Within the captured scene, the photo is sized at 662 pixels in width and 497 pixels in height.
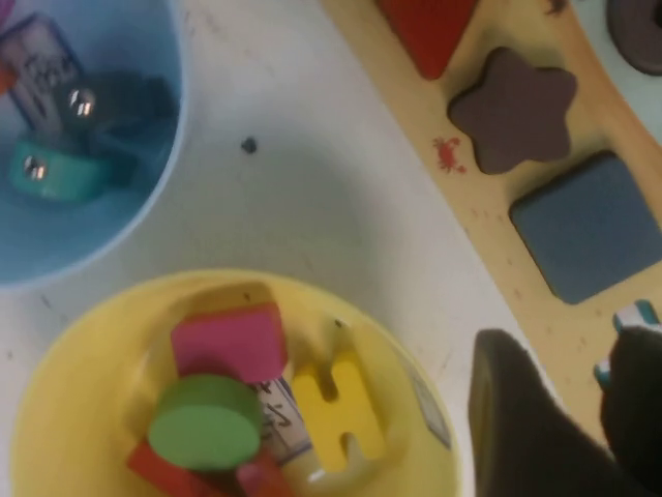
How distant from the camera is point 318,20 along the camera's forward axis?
0.189 metres

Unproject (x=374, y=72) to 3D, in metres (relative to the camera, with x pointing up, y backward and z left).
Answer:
(0.055, -0.189, -0.016)

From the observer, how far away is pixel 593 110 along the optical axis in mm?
184

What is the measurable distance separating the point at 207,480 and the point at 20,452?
59mm

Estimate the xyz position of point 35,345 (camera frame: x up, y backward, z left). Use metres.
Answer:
(-0.031, -0.215, 0.098)

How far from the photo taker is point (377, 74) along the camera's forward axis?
0.619ft

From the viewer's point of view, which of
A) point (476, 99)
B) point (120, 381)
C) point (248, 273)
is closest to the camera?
point (248, 273)

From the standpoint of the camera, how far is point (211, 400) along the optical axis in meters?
0.186

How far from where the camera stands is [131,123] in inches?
6.74

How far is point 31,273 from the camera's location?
165mm

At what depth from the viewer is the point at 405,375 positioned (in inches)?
7.52

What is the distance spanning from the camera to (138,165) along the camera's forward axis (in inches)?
7.68

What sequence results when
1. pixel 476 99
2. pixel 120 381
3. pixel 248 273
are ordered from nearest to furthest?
pixel 248 273
pixel 476 99
pixel 120 381

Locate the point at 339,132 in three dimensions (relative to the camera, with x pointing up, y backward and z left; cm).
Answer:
(3.8, -19.3, -0.5)

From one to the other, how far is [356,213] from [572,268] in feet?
0.219

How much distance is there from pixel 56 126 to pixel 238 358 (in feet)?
0.302

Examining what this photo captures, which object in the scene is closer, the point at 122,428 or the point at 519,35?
the point at 519,35

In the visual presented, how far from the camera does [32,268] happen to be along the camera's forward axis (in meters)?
0.168

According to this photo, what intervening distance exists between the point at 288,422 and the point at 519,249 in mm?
94

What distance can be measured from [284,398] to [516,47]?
5.13 inches

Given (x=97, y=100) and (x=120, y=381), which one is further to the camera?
(x=120, y=381)
